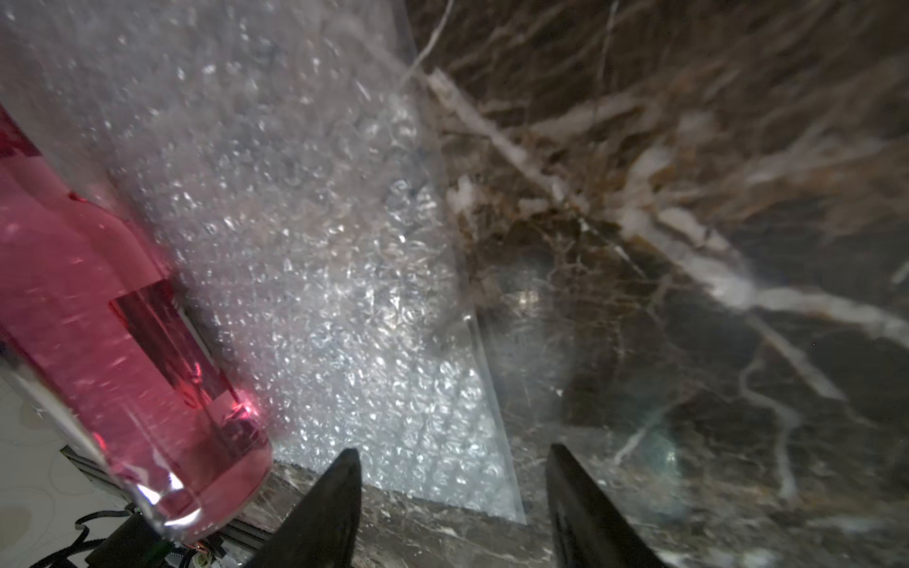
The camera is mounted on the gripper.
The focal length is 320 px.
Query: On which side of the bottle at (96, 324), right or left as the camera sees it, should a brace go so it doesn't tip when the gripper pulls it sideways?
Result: right
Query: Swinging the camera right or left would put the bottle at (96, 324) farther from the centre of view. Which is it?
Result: right
